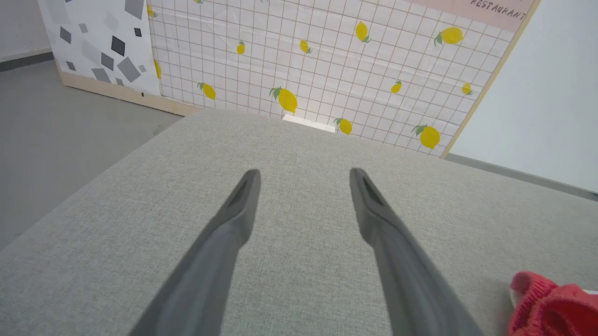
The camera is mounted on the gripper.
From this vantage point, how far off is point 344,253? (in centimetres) 21.4 cm
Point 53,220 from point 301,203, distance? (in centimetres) 23.3 cm
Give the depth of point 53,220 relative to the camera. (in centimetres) 19.9 cm
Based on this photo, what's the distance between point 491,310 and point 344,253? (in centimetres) 13.4 cm
